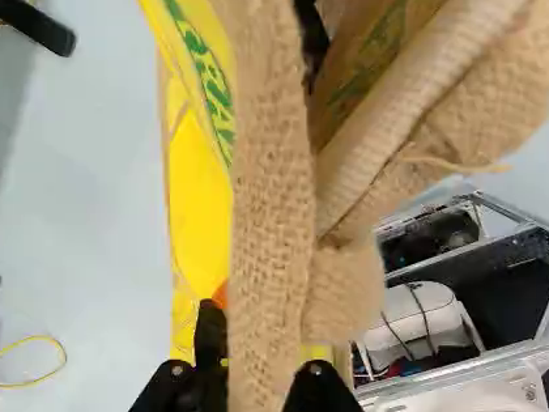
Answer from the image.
### Which is the far one, the spot at (x=530, y=361) or the spot at (x=26, y=389)? Tell me briefly.
That's the spot at (x=26, y=389).

### Range to the spot at (x=76, y=119)? Tell me briefly.
Its depth is about 86.8 cm.

### Give an estimate of the distance between the spot at (x=505, y=399) and the spot at (x=390, y=243). Tell me briefly.
I get 49.1 cm.

### Which is the closer of the two, the spot at (x=154, y=270) or the spot at (x=505, y=399)? Tell me briefly.
the spot at (x=505, y=399)

### Which object, the spot at (x=445, y=387) or the spot at (x=390, y=243), has more distance to the camera? Tell me briefly.
The spot at (x=390, y=243) sits farther back.

### Please compute the straight-line distance between the spot at (x=530, y=361) and the spot at (x=445, y=387). Tell me briefly.
It's about 9.8 cm.

### Straight-line distance, the spot at (x=154, y=270) to the spot at (x=76, y=119)? Tell me briefly.
Around 51.1 cm.

